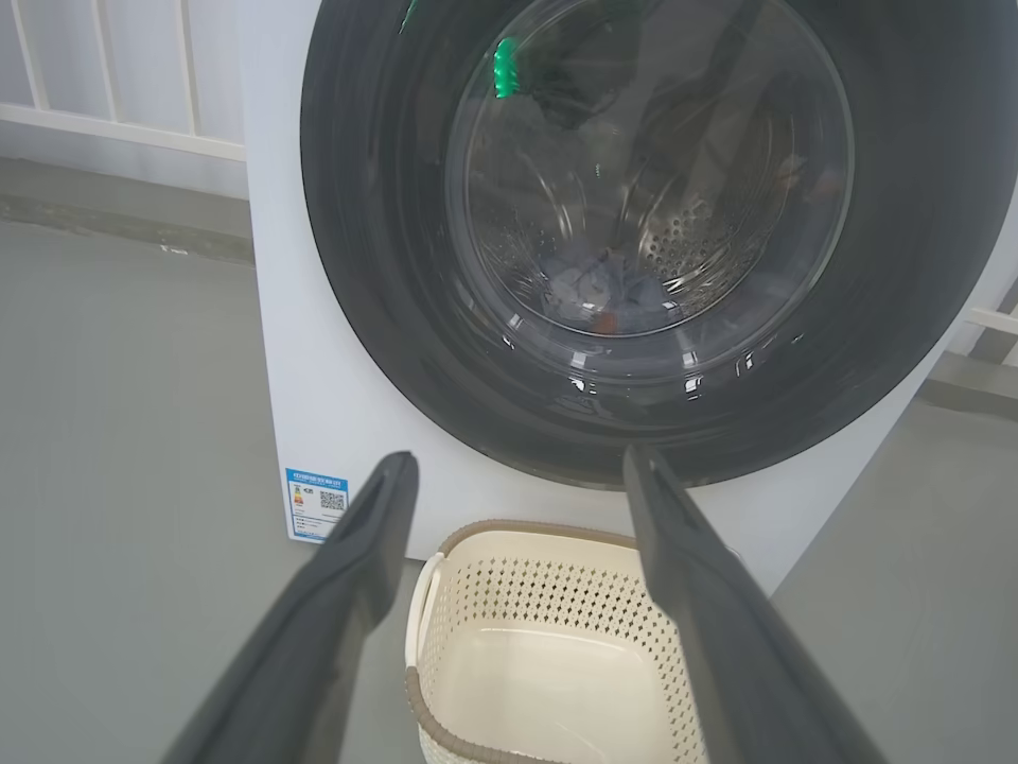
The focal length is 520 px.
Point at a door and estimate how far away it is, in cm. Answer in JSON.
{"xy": [387, 266], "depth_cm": 38.7}
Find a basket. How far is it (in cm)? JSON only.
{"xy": [537, 595], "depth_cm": 56.3}
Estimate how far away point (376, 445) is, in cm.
51.1
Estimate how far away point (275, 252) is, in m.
0.42
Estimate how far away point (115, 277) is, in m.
0.99
